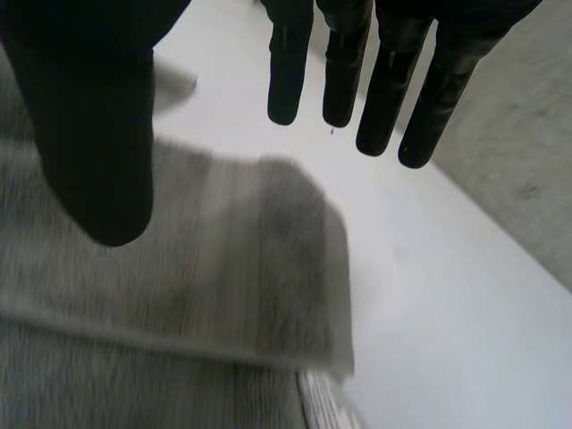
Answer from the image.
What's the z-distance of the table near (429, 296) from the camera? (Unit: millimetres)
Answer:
approximately 346 mm
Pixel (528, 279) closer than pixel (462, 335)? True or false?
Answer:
false
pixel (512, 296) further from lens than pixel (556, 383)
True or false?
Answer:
true
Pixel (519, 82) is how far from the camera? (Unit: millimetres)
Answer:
approximately 554 mm
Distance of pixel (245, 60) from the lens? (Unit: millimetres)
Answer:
approximately 542 mm
